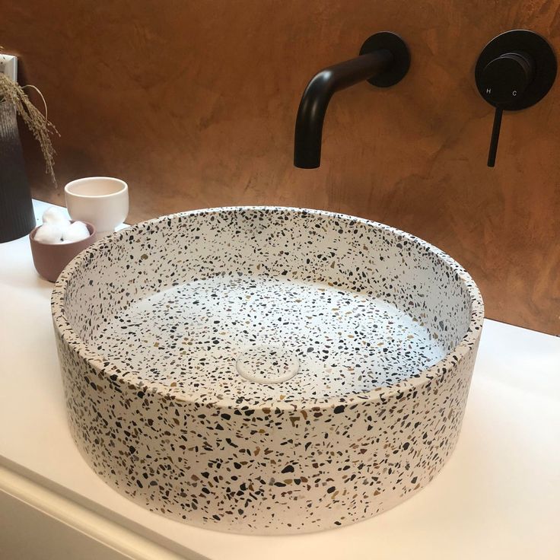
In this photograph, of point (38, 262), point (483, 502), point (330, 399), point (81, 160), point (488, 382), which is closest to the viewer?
point (330, 399)

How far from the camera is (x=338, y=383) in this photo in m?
0.75

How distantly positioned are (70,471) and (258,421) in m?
0.26

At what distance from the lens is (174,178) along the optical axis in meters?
1.12

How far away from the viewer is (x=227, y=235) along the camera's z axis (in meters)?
0.95

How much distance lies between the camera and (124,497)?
634mm

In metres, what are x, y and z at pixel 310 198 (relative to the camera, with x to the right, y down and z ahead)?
(0.05, -0.13, 1.01)

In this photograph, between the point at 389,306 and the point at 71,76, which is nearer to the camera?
the point at 389,306

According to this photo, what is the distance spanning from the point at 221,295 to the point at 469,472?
0.43 m

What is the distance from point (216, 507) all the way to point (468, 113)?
0.59 m

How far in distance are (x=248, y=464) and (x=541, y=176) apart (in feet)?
1.82

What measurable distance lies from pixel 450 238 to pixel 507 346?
18 cm

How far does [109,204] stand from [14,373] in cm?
35

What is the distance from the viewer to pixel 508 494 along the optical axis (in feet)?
2.14

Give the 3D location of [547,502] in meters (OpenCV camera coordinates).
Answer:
(0.28, 0.23, 0.64)

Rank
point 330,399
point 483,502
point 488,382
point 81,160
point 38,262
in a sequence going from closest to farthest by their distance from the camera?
point 330,399
point 483,502
point 488,382
point 38,262
point 81,160

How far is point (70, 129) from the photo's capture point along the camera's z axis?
119cm

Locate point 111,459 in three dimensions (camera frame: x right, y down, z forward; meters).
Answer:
(-0.17, 0.18, 0.62)

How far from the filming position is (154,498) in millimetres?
607

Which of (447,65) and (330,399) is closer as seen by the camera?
(330,399)

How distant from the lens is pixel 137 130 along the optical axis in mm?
1118

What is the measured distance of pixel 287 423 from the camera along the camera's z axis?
1.70 feet

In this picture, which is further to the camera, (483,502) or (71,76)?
(71,76)
